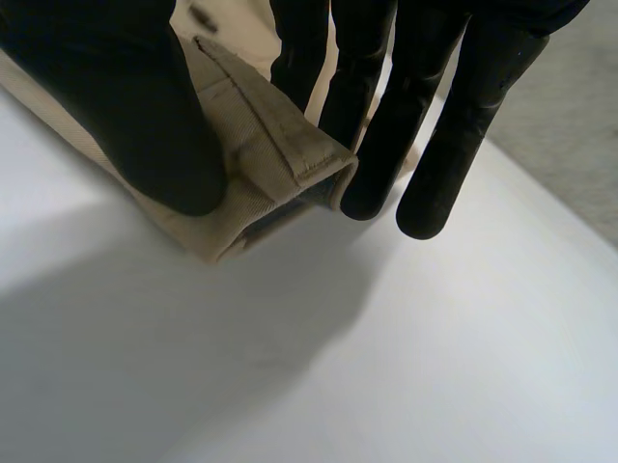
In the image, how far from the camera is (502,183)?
19.67 inches

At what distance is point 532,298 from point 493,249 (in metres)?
0.063

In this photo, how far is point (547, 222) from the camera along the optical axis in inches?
19.49

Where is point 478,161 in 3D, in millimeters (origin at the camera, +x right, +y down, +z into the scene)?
(231, -89, 505)

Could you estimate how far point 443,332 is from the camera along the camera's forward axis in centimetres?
32.4

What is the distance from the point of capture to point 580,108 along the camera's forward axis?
1.616 feet

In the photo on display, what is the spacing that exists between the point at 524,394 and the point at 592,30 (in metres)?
0.441

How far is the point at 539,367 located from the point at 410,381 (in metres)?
0.153

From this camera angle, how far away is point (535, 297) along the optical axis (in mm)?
402

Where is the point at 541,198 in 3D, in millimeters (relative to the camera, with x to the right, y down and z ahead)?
(327, -42, 525)

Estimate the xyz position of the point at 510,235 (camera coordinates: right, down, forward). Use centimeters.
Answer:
(23.9, 0.9, 44.2)

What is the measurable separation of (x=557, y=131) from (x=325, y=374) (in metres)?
0.477

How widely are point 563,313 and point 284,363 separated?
0.333m

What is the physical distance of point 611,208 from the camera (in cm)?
51.2

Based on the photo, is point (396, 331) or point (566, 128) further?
point (566, 128)

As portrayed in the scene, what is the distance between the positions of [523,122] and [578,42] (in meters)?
0.109

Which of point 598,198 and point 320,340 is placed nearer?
point 320,340

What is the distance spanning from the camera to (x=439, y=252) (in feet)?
1.229

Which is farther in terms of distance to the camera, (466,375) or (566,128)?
(566,128)

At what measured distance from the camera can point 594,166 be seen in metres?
0.506

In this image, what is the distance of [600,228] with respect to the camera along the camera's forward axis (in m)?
0.525
